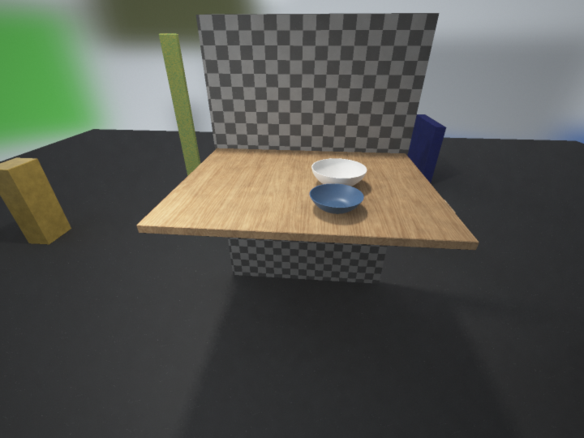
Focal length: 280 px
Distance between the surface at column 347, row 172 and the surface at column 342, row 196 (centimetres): 21
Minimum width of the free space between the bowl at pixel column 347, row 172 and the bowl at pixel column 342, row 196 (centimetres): 1
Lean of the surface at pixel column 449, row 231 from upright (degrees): 90
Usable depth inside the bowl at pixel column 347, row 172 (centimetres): 6
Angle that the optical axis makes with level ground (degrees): 31
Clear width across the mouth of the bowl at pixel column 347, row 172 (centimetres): 20
